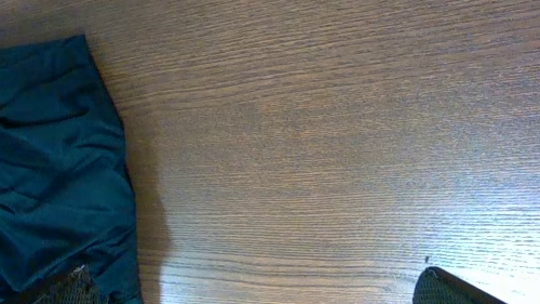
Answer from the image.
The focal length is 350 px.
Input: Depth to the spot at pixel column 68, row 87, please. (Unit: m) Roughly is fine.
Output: 0.31
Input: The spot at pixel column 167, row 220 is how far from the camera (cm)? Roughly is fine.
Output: 33
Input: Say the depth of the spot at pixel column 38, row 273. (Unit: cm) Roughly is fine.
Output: 34
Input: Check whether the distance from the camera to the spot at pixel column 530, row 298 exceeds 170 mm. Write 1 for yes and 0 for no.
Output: 1
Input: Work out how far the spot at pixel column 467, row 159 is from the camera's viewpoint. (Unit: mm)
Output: 260
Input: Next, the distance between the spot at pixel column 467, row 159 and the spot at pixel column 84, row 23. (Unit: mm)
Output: 341
